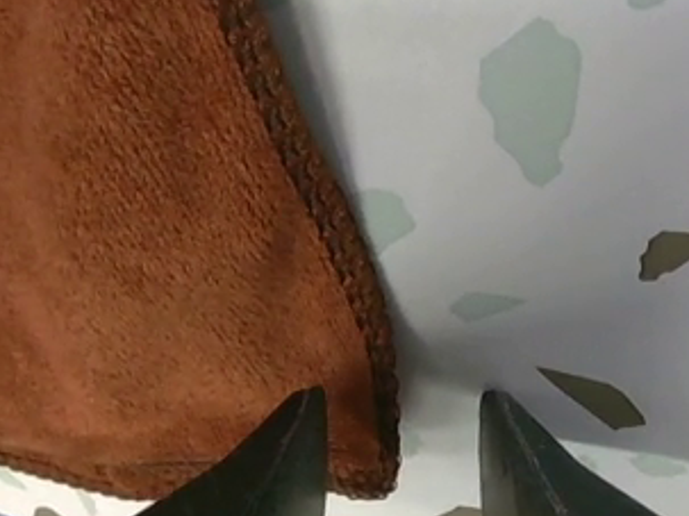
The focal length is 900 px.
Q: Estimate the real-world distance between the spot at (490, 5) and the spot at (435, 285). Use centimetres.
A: About 4.6 cm, straight-line.
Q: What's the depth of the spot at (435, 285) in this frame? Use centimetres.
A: It's 13.6 cm away.
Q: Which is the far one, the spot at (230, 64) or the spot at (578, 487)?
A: The spot at (230, 64) is deeper.
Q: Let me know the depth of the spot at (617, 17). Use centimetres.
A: I'd say 10.0 cm.
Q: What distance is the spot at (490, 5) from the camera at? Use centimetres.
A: Estimated at 10.5 cm.
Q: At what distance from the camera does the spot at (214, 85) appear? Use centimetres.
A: Maybe 12.5 cm.
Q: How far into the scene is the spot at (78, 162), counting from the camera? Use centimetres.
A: Close to 14.0 cm.
